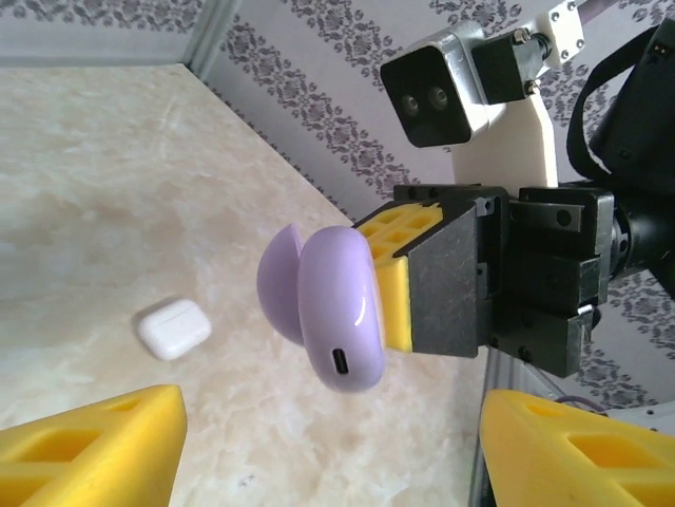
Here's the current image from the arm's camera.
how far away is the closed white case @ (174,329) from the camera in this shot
35.3 cm
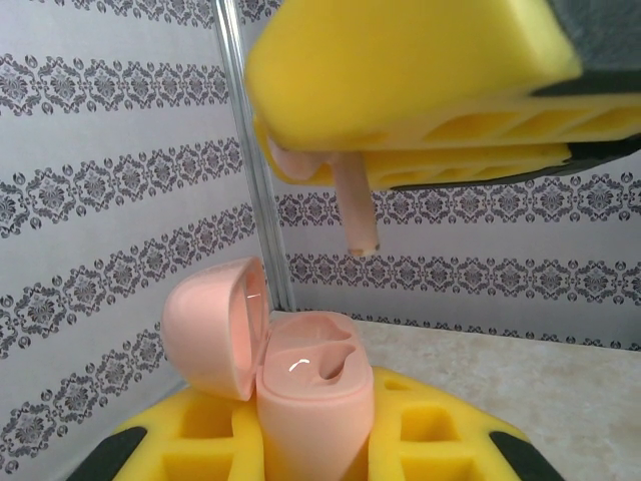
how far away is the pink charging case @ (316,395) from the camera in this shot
5.9 cm
